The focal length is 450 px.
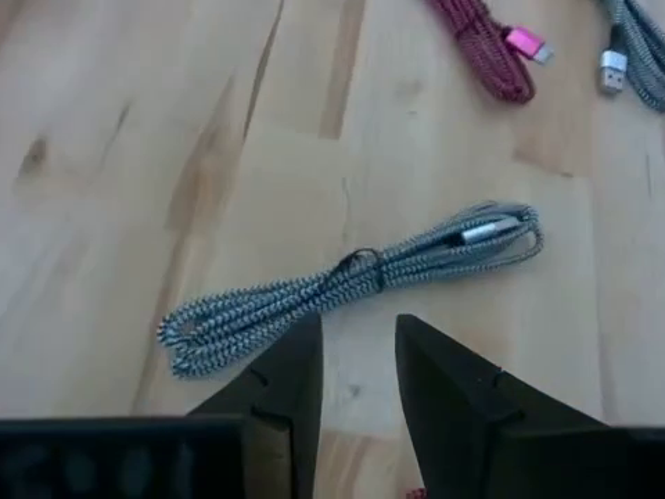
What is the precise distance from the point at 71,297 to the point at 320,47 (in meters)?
0.17

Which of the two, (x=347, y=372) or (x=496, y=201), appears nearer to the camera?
(x=347, y=372)

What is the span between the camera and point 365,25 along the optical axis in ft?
0.81

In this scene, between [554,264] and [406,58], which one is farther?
[406,58]

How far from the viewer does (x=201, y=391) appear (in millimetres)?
166

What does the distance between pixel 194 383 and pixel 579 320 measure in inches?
6.63

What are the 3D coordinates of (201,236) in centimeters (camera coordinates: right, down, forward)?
(-5.5, -0.5, 18.7)

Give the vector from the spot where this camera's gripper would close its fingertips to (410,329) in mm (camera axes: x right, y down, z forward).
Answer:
(9, -3, -14)

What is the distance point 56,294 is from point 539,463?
0.578ft

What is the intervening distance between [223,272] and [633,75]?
257mm

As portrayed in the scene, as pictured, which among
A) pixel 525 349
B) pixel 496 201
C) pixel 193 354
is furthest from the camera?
pixel 496 201

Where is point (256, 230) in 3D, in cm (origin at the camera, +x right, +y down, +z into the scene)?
(-3.3, -0.8, 19.3)

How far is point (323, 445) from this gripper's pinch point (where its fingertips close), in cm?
7.8

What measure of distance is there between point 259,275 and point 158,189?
0.06 meters

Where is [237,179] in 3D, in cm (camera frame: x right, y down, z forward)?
(-4.3, -3.1, 20.0)

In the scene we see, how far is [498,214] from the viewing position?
203 mm

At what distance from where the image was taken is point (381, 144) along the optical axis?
8.64 inches

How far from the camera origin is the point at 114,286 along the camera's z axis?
0.17m

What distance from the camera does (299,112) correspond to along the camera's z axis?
21.8 cm

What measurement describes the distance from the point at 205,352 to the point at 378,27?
0.640ft

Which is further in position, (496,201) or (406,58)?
(406,58)

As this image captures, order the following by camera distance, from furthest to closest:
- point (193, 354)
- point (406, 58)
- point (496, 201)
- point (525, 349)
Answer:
1. point (406, 58)
2. point (496, 201)
3. point (525, 349)
4. point (193, 354)

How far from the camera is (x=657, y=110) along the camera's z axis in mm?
261

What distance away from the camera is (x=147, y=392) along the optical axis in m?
0.16

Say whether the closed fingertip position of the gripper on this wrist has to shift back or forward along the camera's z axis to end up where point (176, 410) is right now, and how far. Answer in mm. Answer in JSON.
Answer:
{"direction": "forward", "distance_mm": 52}

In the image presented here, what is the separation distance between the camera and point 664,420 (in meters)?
0.19

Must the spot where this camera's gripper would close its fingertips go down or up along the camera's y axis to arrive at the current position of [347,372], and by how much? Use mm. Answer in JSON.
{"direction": "down", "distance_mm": 28}
